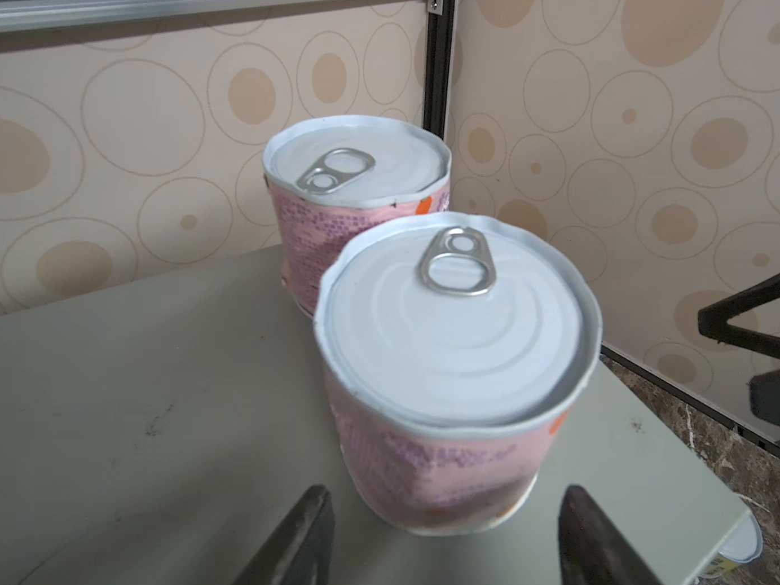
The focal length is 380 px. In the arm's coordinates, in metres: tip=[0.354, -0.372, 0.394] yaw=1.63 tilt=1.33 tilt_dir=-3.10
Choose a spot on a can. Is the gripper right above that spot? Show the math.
Can: pixel (357, 171)
Going straight down, the gripper lands at: (441, 509)
Error right in the image ≈ -0.035 m
Error up in the image ≈ 0.100 m
Image right, in the arm's axes = (cos(yaw), sin(yaw)) = (cos(1.63), sin(1.63)) = (-0.059, 0.998)
Image up, in the arm's axes = (-sin(yaw), cos(yaw)) = (-0.998, -0.059)
Move = error right · image right + error up · image up = -0.035 · (-0.059, 0.998) + 0.100 · (-0.998, -0.059) = (-0.098, -0.041) m
Goal = tip + move = (0.354, -0.372) + (-0.098, -0.041) = (0.256, -0.413) m
Length of the move = √((-0.098)² + (-0.041)²) = 0.106 m
Lined up (within 0.02 m)? 0.106 ≥ 0.02, so no
